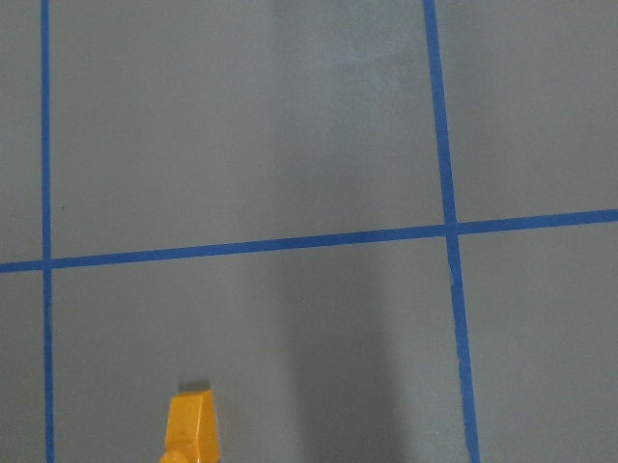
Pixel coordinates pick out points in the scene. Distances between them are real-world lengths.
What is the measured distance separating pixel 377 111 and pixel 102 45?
29.6 cm

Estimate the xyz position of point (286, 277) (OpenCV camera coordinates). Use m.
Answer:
(-0.022, 0.043, 0.409)

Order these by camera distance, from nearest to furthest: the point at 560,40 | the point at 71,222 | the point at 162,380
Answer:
the point at 560,40, the point at 162,380, the point at 71,222

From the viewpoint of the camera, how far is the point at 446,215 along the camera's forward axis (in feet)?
1.258

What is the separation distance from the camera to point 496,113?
380 mm

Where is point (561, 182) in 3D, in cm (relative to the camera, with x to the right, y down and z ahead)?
(20.6, -3.9, 36.7)

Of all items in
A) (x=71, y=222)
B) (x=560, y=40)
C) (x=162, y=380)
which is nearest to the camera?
(x=560, y=40)

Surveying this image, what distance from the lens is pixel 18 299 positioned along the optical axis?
466 mm

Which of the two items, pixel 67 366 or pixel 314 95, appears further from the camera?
pixel 67 366

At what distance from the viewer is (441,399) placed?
1.229ft

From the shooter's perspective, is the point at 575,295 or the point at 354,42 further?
the point at 354,42

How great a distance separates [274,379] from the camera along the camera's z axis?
405 millimetres

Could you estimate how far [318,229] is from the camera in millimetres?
406

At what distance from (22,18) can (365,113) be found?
1.302ft

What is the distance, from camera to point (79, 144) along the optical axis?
1.518ft

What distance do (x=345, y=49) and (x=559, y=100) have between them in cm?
18.9

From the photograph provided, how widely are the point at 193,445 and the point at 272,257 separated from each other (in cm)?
17.3

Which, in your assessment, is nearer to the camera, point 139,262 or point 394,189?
point 394,189

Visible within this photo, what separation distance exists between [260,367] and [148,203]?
19.4 centimetres

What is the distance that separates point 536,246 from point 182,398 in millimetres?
333

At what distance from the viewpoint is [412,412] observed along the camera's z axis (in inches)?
14.91

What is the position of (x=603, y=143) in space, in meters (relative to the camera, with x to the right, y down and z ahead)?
(0.238, -0.071, 0.362)

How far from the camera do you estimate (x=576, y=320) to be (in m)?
0.358
